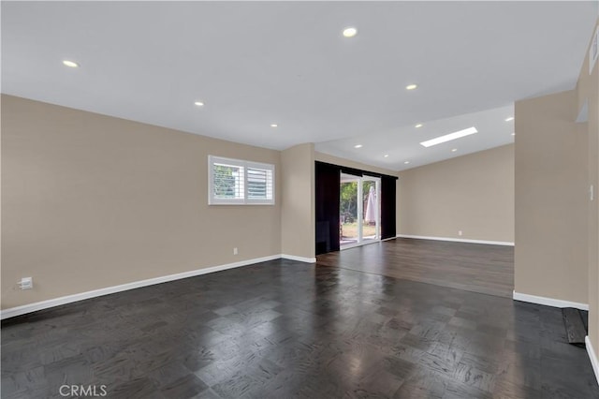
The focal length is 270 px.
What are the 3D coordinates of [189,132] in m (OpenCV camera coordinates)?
(-1.90, -1.16, 4.73)

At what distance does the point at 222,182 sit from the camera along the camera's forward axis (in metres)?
5.25

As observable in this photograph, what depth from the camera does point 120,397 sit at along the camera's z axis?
1.77 meters

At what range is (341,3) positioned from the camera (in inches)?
70.6

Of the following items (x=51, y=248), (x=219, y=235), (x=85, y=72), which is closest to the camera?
(x=85, y=72)

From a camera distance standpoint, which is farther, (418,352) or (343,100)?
(343,100)

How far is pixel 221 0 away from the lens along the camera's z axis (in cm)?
176

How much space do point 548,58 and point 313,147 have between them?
12.6ft

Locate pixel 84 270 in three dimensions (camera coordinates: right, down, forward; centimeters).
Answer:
(-282, 93, 359)

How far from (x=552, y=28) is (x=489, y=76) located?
0.78 m

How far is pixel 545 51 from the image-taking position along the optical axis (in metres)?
2.42

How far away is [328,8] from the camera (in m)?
1.85

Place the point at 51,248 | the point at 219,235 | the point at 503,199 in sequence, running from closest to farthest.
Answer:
the point at 51,248 → the point at 219,235 → the point at 503,199

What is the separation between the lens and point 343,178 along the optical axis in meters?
7.88

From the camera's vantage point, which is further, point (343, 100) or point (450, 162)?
point (450, 162)

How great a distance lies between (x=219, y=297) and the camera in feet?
12.1

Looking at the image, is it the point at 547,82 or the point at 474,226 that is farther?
the point at 474,226

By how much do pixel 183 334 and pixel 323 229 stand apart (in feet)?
15.0

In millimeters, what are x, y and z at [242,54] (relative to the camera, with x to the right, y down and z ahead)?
(-499, -1274, 2406)

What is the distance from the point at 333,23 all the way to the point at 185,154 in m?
3.51

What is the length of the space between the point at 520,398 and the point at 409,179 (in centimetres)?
915

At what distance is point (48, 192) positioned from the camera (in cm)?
332

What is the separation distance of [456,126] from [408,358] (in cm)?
511
